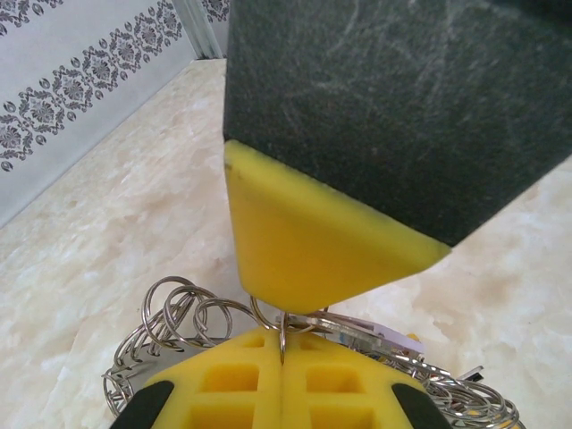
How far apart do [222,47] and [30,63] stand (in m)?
0.35

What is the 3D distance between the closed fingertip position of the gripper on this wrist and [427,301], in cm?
17.4

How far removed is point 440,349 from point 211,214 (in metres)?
0.24

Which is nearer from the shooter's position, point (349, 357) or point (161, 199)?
point (349, 357)

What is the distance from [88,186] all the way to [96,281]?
0.599 feet

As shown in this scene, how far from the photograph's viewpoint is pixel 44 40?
0.50 m

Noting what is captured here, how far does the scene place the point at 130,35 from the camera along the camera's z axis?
0.60 m

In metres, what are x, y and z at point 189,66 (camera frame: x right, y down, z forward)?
(-0.173, -0.287, 0.665)

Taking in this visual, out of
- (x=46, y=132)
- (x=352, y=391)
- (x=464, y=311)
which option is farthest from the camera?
(x=46, y=132)

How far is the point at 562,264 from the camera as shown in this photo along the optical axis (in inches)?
8.88

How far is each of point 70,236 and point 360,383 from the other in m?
0.42

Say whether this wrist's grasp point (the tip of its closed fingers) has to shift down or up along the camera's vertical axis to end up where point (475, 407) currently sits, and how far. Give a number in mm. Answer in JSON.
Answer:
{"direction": "down", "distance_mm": 56}

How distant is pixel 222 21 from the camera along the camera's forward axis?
0.68m

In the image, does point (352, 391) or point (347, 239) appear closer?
point (347, 239)

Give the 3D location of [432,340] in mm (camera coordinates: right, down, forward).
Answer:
(95, 77, 218)

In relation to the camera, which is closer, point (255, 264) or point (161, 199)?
point (255, 264)

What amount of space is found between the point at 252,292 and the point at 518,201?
268 mm

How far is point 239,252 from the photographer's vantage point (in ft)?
0.22

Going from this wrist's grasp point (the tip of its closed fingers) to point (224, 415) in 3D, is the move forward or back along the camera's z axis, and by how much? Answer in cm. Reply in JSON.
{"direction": "back", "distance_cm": 3.3}

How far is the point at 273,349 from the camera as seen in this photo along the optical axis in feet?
0.26

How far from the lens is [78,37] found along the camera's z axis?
53.6 centimetres

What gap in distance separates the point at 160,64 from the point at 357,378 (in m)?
0.71

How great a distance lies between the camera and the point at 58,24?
1.679 feet

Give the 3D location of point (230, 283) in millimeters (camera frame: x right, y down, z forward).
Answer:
(-42, 55, 293)

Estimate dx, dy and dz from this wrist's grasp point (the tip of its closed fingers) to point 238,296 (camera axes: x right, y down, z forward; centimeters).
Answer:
(-3.4, 2.9, 18.9)

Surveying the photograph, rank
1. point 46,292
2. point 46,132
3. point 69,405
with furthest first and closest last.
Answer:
point 46,132, point 46,292, point 69,405

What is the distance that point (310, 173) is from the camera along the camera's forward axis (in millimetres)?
49
